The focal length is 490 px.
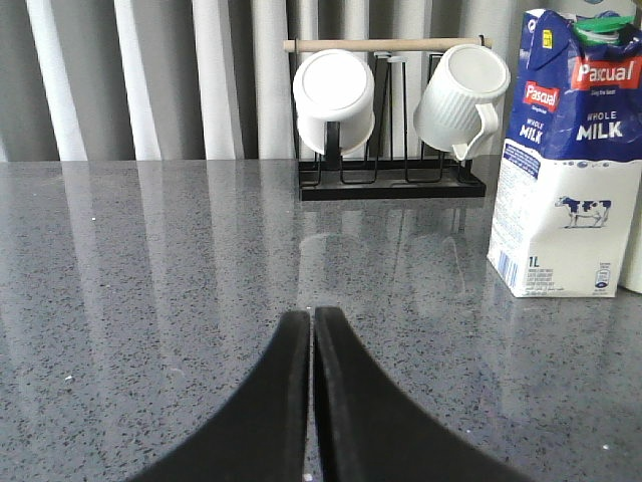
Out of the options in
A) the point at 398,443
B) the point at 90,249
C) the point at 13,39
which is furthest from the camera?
the point at 13,39

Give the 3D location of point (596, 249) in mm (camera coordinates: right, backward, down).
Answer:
(196, -353, 22)

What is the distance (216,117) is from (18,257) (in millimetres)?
361

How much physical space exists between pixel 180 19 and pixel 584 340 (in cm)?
64.6

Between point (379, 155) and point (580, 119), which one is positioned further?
point (379, 155)

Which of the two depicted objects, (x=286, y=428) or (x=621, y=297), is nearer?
(x=286, y=428)

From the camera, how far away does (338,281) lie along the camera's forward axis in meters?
0.398

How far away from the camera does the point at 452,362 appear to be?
304 millimetres

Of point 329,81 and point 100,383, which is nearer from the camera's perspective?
point 100,383

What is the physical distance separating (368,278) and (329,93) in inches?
8.31

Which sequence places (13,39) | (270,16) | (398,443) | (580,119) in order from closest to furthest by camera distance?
(398,443)
(580,119)
(270,16)
(13,39)

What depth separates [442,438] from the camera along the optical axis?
0.066 metres

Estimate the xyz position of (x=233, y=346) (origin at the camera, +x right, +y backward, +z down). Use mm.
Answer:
(-57, -320, 83)

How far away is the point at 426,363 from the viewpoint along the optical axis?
0.303 metres

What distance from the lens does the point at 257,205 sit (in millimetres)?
565

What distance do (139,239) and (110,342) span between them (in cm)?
17.2

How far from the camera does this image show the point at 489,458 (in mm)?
63

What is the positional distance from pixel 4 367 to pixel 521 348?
0.323 meters

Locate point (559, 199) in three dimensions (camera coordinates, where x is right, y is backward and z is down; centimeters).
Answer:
(16.2, -33.7, -1.3)

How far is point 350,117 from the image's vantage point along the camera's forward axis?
1.682ft

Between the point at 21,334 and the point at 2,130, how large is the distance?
0.536 metres

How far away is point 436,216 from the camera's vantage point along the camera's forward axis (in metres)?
0.530

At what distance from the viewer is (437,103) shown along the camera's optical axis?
0.539 metres
